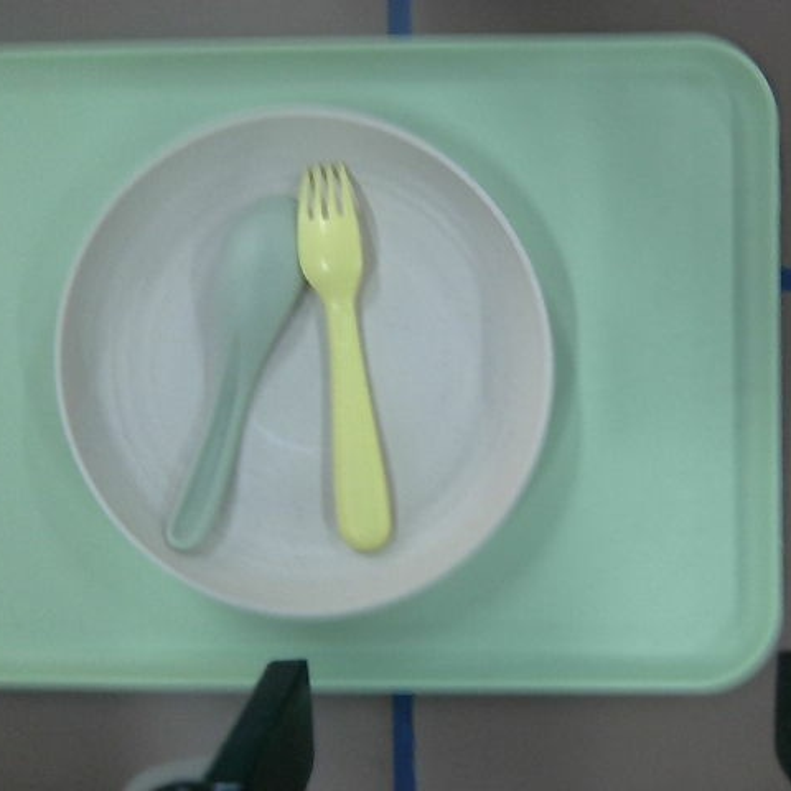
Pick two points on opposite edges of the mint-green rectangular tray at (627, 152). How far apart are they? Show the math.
Physical size ≈ 27.1 cm
Edge pixels: (365, 42), (365, 689)
Size in pixels = 689 − 42 = 647 px
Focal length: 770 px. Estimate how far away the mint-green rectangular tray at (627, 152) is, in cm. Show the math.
Distance = focal length × physical size / size in pixels = 770 × 27.1 / 647 = 32.3 cm
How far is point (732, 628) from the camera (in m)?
0.325
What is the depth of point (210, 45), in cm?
32.1
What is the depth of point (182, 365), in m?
0.324
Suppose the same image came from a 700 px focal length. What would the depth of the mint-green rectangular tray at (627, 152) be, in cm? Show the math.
Distance = focal length × physical size / size in pixels = 700 × 27.1 / 647 = 29.3 cm
